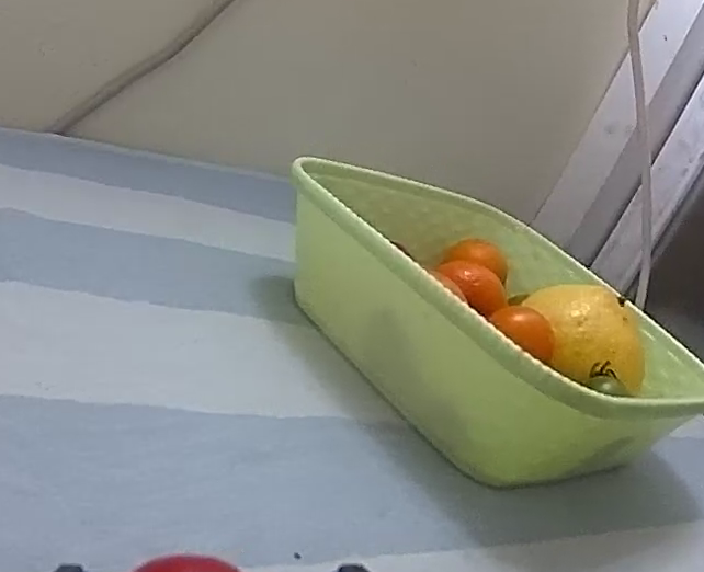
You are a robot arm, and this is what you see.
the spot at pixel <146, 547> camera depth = 0.175 m
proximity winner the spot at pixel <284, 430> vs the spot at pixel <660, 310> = the spot at pixel <284, 430>
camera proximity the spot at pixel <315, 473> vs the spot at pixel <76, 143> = the spot at pixel <315, 473>
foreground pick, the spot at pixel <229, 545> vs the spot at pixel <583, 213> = the spot at pixel <229, 545>
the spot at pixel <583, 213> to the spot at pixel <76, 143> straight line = 0.421 m
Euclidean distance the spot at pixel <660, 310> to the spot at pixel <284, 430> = 0.500 m
